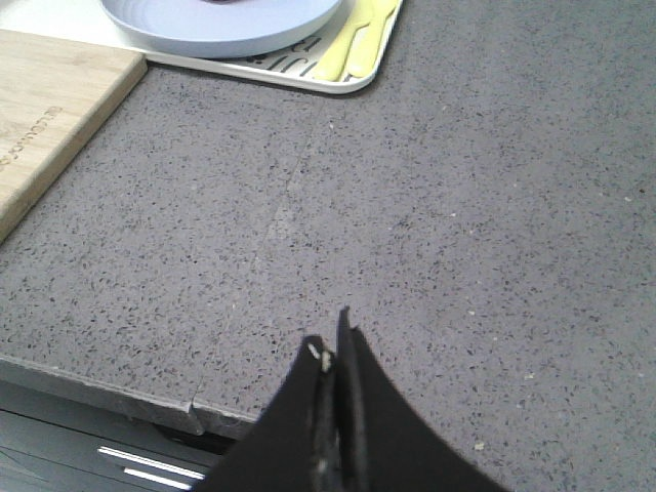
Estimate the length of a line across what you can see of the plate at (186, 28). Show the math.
True span ≈ 16.1 cm
Opposite edges: (122, 29), (318, 29)
Apparent span = 318 − 122 = 196 px
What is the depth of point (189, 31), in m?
0.465
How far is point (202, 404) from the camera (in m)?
0.250
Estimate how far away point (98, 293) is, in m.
0.292
